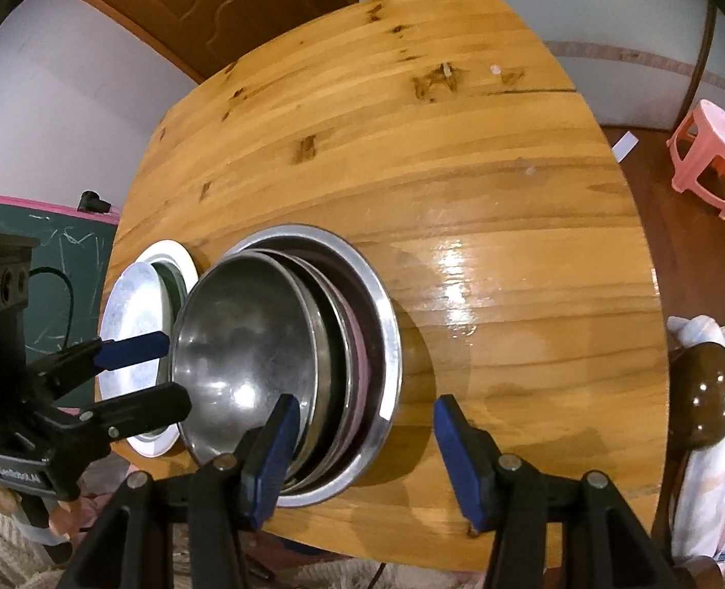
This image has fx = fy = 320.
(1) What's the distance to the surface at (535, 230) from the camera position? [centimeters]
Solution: 15.4 centimeters.
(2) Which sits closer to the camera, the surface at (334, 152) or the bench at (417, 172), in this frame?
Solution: The bench at (417, 172).
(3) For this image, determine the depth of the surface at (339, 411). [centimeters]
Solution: 10.8 centimeters.
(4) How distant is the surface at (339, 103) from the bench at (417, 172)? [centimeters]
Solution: 12.1 centimeters.
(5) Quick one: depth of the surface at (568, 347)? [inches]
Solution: 5.2 inches.
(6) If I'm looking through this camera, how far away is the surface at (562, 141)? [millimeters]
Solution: 158 millimeters.
